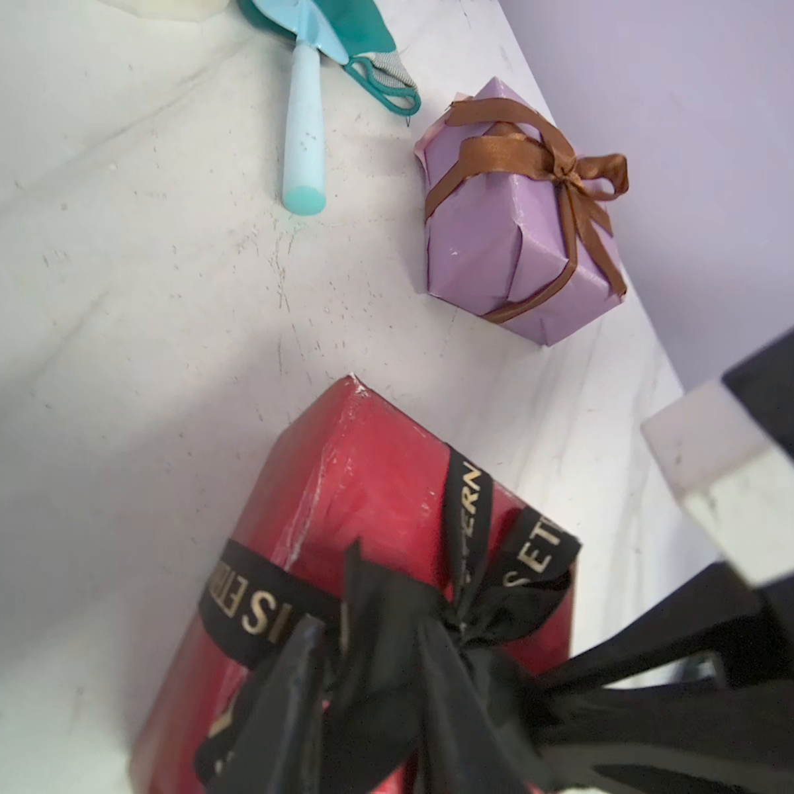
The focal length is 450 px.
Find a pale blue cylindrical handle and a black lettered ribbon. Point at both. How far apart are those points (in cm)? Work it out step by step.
Pale blue cylindrical handle: pixel (304, 130), depth: about 26.3 cm
Black lettered ribbon: pixel (507, 591), depth: about 16.6 cm
Difference in the image plane: about 23.3 cm
Depth difference = 26.3 - 16.6 = 9.7 cm
Distance = sqrt(difference in the image plane^2 + depth difference^2) = sqrt(23.3^2 + 9.7^2) = 25.2 cm
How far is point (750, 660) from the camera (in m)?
0.135
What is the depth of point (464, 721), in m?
0.068
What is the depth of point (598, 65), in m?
0.571
